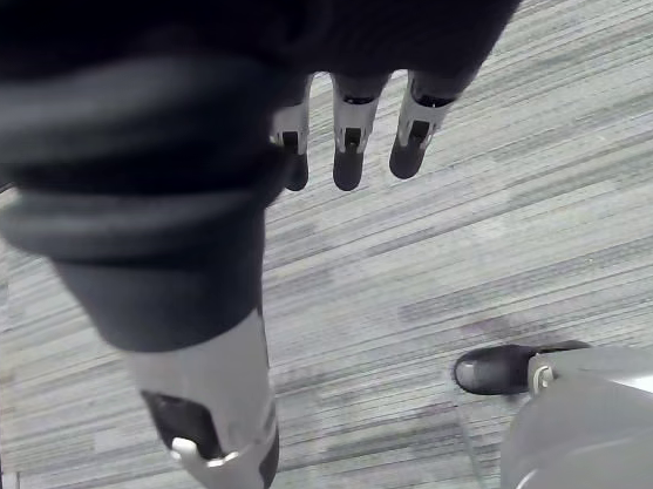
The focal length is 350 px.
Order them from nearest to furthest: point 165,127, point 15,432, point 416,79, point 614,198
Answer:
point 165,127 → point 416,79 → point 614,198 → point 15,432

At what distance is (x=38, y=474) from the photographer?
713 millimetres

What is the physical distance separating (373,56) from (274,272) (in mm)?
640

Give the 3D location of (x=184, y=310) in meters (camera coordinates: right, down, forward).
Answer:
(-0.026, 0.012, 0.063)

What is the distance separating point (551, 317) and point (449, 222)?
0.216 meters

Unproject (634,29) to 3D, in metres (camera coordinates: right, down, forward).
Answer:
(0.531, -0.369, 0.638)

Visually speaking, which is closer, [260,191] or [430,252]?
[260,191]

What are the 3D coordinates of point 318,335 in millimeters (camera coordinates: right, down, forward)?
(-15, 166, 630)

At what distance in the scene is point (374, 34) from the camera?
0.063m

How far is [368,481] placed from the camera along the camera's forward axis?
1.774ft

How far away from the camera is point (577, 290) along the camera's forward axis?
1.806ft

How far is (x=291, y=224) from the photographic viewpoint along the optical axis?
2.342ft

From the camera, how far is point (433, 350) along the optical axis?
22.52 inches

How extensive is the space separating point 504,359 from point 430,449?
0.180m

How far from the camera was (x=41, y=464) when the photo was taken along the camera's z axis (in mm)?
717

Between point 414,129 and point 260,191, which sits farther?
point 414,129

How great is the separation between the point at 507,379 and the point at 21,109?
59.9cm

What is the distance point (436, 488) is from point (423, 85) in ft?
1.959

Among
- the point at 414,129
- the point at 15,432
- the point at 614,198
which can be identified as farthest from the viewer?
the point at 15,432

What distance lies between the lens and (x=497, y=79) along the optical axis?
68.7 centimetres

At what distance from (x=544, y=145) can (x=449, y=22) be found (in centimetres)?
67.4

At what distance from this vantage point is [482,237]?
60.9 centimetres

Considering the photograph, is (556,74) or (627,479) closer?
(627,479)
